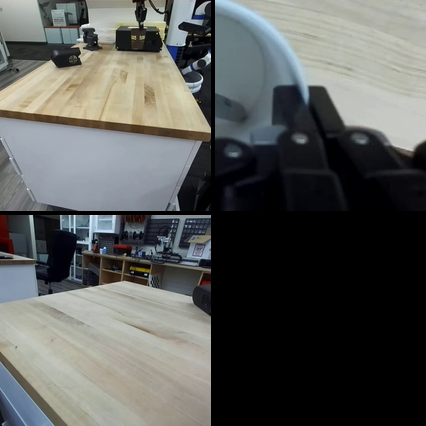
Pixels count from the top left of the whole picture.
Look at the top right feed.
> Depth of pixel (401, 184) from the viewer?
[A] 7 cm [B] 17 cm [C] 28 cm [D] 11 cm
[D] 11 cm
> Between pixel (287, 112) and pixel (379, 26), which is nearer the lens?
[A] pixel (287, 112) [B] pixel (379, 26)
[A] pixel (287, 112)
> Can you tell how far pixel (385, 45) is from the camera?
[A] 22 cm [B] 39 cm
[B] 39 cm
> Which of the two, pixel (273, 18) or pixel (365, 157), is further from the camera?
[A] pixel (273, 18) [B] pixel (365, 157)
[A] pixel (273, 18)
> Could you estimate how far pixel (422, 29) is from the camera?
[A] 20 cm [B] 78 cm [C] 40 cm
[C] 40 cm
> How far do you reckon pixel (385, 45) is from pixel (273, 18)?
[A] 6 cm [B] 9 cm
[B] 9 cm
